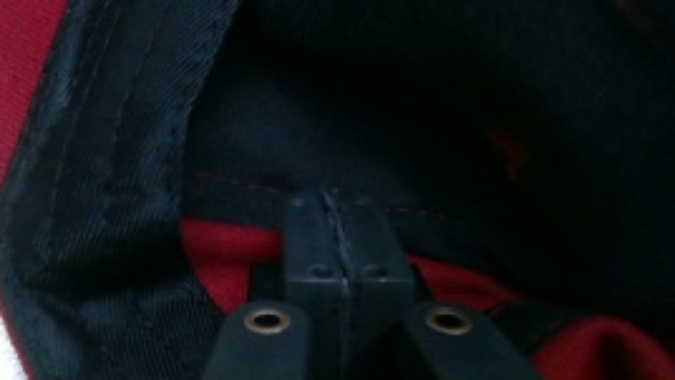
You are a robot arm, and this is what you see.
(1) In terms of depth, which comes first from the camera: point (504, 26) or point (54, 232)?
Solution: point (54, 232)
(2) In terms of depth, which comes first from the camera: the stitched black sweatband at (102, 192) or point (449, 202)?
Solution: the stitched black sweatband at (102, 192)
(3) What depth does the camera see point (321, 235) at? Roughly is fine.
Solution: about 88 millimeters
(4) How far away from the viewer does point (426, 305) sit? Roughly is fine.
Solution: about 76 millimeters
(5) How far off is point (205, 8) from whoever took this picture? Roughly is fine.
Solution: about 83 millimeters
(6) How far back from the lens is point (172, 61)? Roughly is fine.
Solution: about 81 millimeters
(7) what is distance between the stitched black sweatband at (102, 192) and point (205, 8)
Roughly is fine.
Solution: about 32 millimeters
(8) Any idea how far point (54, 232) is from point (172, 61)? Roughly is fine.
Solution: about 31 millimeters
